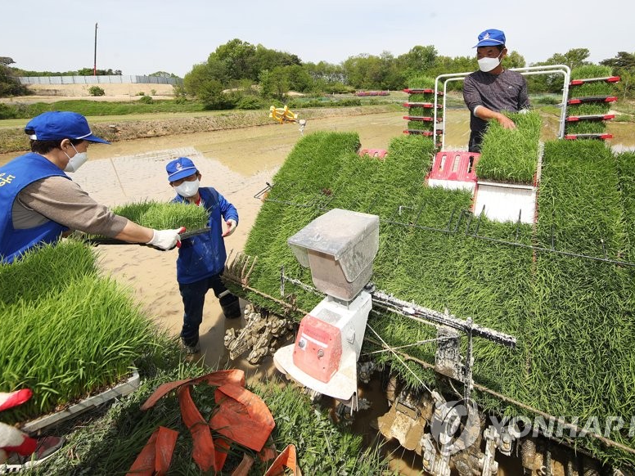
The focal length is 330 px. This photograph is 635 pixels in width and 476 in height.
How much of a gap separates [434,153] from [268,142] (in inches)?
739

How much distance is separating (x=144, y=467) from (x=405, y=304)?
1.60m

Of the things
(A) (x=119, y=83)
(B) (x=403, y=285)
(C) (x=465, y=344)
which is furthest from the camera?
(A) (x=119, y=83)

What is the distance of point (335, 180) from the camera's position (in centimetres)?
400

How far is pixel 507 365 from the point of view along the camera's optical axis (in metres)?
2.25

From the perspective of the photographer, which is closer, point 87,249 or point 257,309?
point 87,249

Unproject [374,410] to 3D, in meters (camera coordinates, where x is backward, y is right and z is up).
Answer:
(-3.44, 0.60, -1.80)

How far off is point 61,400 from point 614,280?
130 inches

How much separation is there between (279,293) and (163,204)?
56.0 inches

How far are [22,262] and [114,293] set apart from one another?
56 cm

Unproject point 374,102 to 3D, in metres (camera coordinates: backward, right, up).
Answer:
(-49.26, 8.53, 20.33)

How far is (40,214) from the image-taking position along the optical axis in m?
2.12

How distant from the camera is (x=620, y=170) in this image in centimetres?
285

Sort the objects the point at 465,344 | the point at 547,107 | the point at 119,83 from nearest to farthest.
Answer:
1. the point at 465,344
2. the point at 547,107
3. the point at 119,83

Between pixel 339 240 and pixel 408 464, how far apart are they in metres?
2.59

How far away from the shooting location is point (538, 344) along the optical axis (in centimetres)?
225

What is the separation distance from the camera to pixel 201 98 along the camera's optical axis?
40.7 m

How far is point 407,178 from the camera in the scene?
142 inches

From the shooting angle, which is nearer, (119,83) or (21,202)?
(21,202)

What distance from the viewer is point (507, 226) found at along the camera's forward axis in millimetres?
2885

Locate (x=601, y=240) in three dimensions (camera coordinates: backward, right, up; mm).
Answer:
(-2499, 2158, -20)

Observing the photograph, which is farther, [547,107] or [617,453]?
[547,107]

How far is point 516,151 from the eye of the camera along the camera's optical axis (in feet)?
9.77
